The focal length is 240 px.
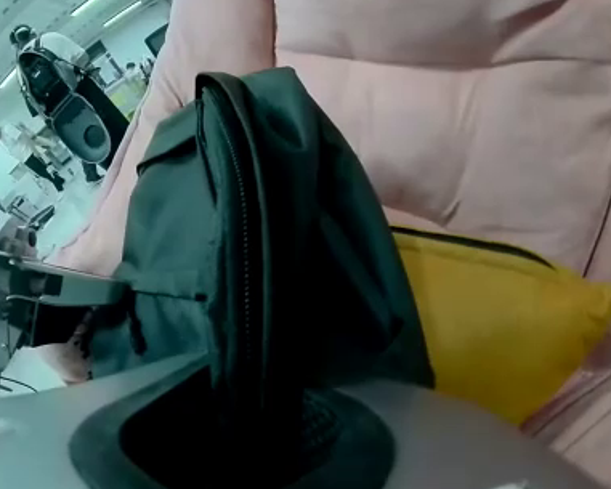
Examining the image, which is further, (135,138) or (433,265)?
(135,138)

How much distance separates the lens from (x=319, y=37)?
8.37 inches

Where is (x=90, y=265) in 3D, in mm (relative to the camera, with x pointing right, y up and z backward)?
(-258, -30, -220)

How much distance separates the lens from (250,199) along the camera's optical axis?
9.0cm

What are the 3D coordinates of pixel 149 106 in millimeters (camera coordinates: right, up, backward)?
(-196, 187, -247)

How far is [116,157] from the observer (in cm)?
25.6

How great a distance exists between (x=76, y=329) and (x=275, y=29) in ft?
1.41

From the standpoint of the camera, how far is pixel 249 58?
0.808 ft

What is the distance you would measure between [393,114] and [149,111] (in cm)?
29.2

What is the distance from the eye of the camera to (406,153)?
0.718 feet

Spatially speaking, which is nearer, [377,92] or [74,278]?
[74,278]

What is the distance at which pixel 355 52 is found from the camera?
0.21 metres

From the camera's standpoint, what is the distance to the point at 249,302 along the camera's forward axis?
87mm

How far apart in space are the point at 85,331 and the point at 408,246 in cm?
31.9

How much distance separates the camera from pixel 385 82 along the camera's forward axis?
0.698 feet

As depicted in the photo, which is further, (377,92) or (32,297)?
(377,92)

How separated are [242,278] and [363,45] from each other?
0.819ft

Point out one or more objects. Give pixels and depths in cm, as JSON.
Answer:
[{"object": "backpack", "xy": [250, 241], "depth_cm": 8.9}]
